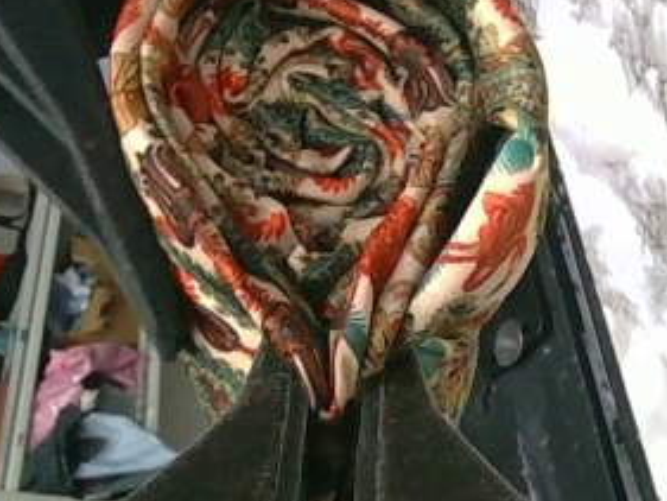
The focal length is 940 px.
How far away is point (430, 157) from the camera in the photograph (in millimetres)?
130

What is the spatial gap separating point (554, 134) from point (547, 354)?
0.15 m

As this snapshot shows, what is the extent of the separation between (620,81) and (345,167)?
1.465 feet

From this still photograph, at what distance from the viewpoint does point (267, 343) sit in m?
0.12

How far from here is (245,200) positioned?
0.450 feet

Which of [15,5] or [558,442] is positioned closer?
[15,5]

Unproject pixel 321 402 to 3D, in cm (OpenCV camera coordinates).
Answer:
(-0.1, 1.8, 11.4)

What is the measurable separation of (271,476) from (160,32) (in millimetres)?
81

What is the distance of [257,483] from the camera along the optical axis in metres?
0.09

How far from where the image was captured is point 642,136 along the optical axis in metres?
0.52

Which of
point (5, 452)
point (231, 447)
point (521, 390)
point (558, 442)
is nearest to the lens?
point (231, 447)

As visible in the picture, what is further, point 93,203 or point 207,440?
point 93,203

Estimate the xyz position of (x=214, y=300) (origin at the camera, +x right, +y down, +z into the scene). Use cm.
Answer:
(-1.7, 0.7, 13.3)

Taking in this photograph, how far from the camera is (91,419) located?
2215mm

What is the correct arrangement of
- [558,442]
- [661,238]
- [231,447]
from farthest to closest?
1. [558,442]
2. [661,238]
3. [231,447]

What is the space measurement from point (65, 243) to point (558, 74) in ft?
6.83

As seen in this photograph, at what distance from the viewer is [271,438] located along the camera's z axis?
98 millimetres

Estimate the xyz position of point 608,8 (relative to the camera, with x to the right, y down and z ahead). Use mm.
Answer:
(172, -151, 567)

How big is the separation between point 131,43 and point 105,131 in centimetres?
1.4

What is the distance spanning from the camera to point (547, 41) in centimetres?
62.6

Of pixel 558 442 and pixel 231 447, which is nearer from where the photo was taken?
pixel 231 447

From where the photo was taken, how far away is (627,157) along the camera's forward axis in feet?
1.72

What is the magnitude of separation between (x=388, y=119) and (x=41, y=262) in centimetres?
242.9
